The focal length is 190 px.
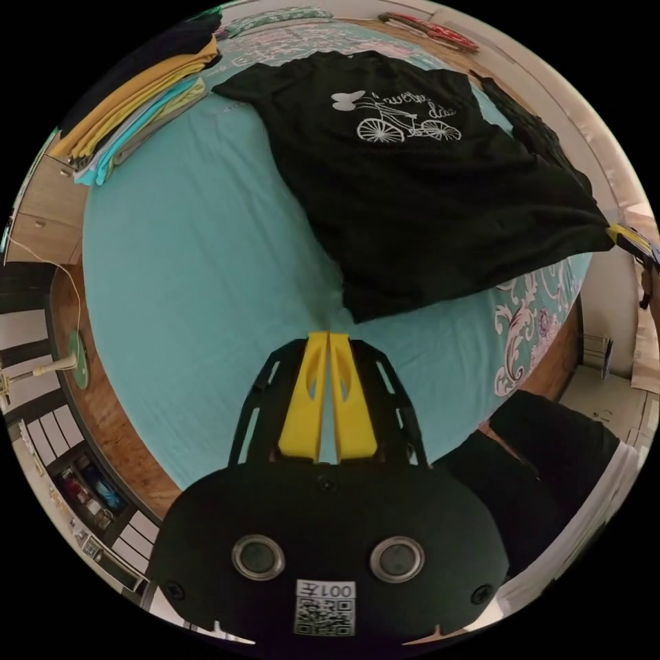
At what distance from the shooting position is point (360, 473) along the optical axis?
48mm

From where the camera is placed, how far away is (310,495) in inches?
1.67

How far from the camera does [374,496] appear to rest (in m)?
0.042

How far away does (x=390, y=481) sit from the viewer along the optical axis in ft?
0.150

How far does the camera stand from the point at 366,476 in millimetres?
47

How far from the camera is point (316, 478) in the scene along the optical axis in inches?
1.84

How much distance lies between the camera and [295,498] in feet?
0.136

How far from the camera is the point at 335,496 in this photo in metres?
0.042
